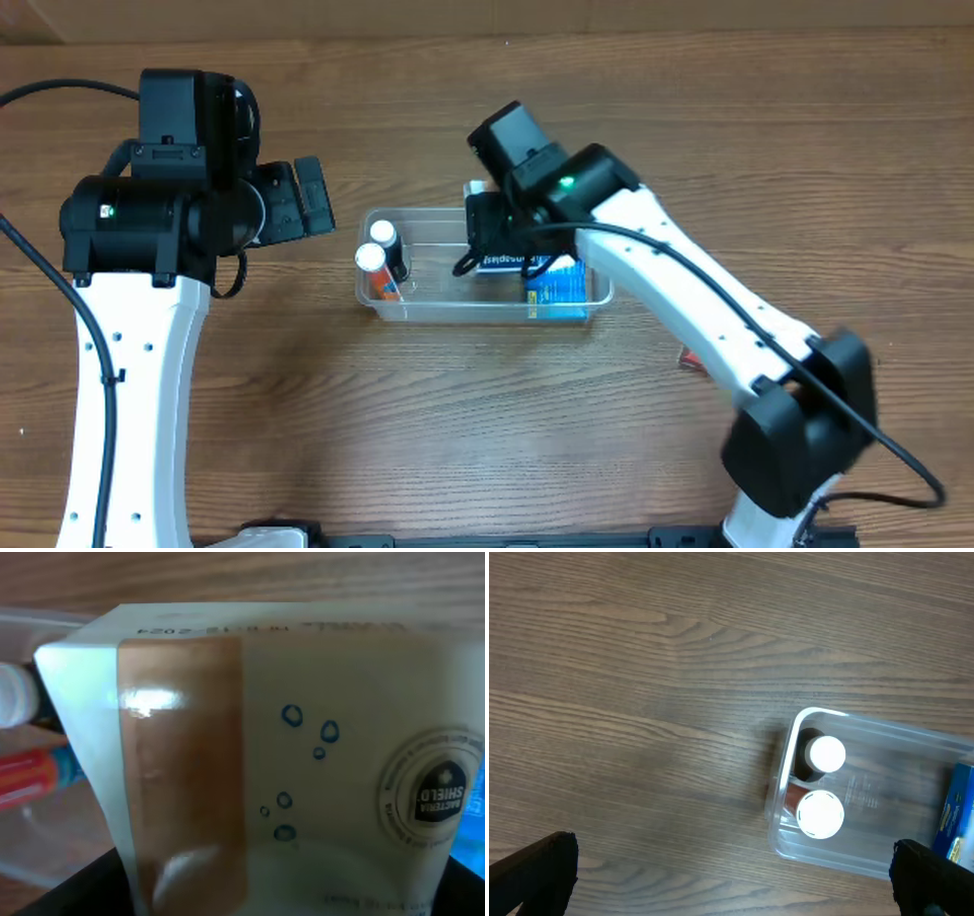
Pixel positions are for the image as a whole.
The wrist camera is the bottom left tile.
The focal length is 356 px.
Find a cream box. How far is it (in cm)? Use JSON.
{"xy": [287, 743], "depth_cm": 6.4}
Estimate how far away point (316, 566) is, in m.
0.225
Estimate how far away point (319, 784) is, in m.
0.065
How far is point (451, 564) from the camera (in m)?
0.208
